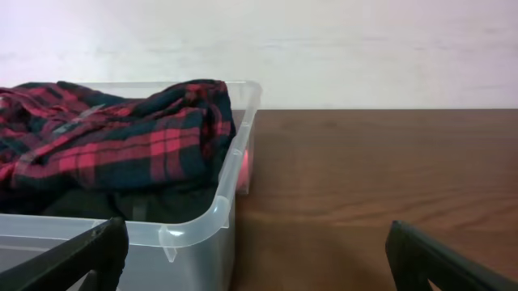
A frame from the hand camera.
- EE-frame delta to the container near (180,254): left by 0.045 m, down by 0.051 m, forward by 0.041 m
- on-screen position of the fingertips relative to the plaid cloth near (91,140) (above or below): below
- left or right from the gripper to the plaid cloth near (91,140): left
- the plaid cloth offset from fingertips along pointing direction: 0.161 m
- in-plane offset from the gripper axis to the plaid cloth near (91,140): left by 0.163 m, down by 0.031 m
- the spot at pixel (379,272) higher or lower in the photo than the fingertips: lower
